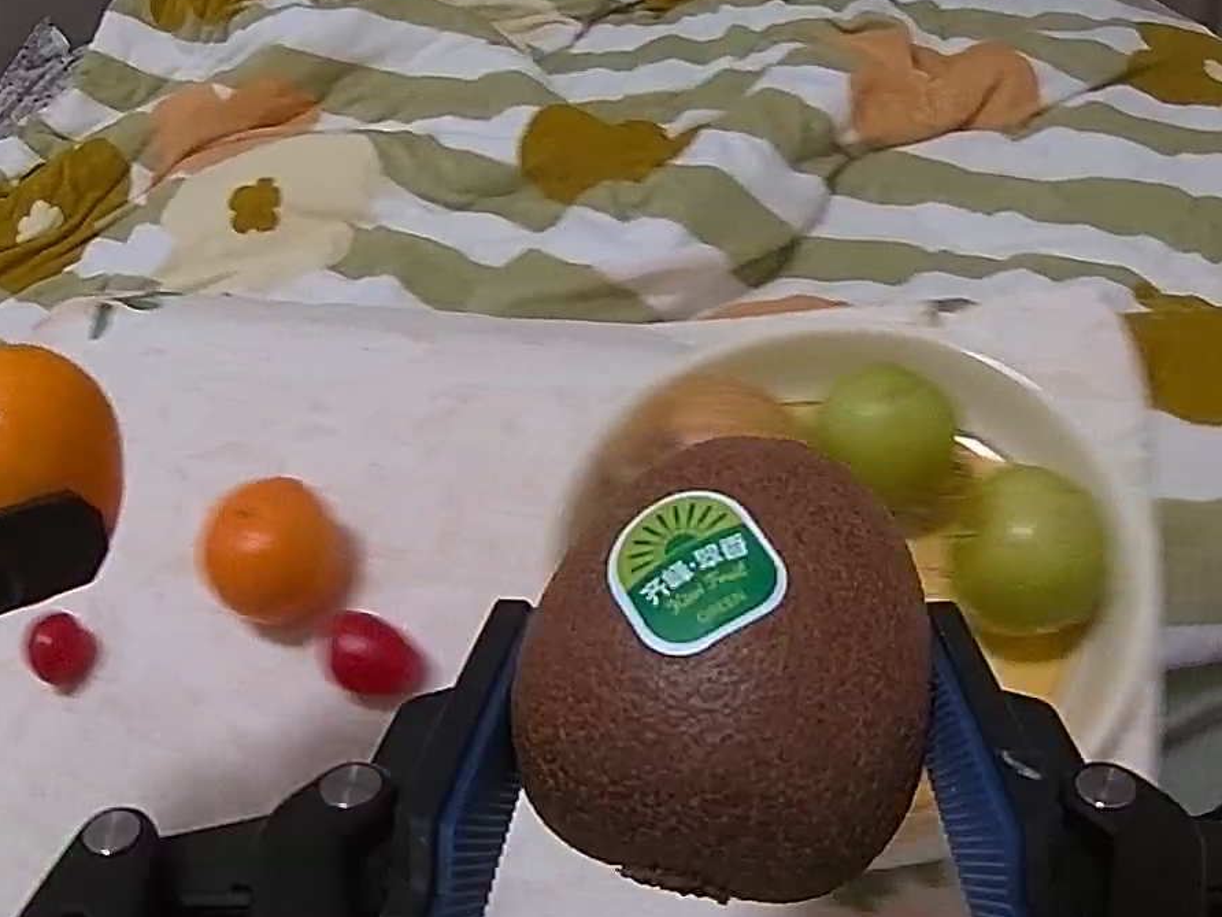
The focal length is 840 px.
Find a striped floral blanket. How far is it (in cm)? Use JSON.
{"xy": [289, 108], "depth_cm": 87.2}
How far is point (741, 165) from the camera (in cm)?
67.5
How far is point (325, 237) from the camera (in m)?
0.750
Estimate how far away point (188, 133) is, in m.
0.848
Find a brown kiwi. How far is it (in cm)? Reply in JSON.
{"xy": [754, 765], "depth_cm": 8.1}
